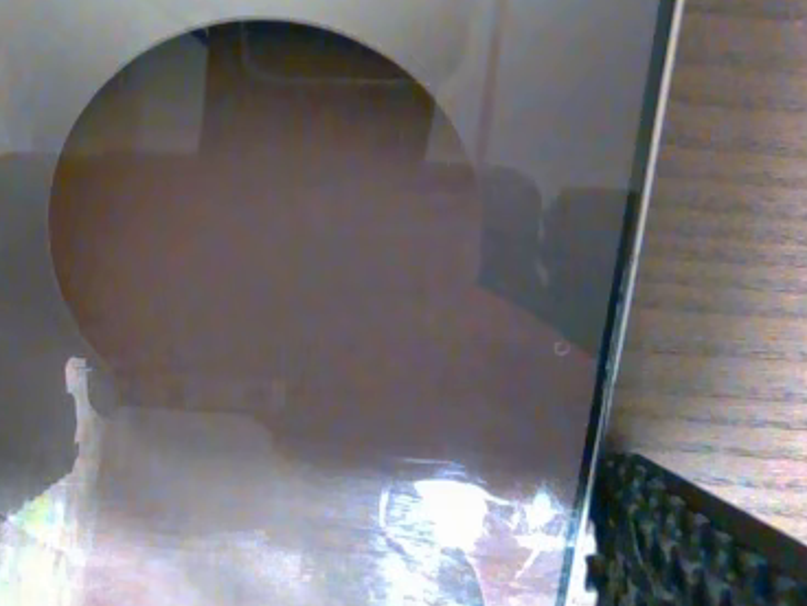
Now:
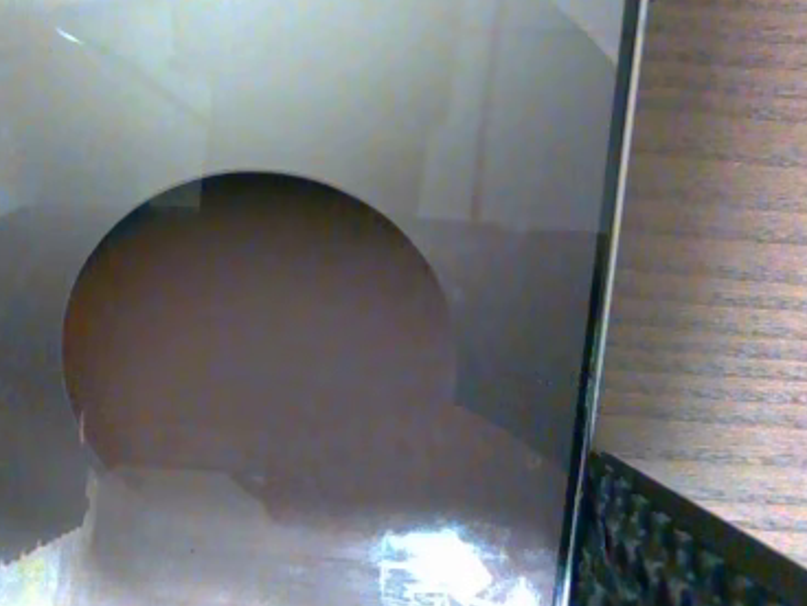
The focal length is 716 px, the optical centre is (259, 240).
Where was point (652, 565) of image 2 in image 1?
on the gripper
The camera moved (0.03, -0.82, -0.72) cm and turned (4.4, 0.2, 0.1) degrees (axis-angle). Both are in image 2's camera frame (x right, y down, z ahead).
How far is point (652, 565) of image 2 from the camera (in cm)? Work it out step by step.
In image 1: it moves with the camera, so can't triangulate
Depth ≈ 7.4 cm
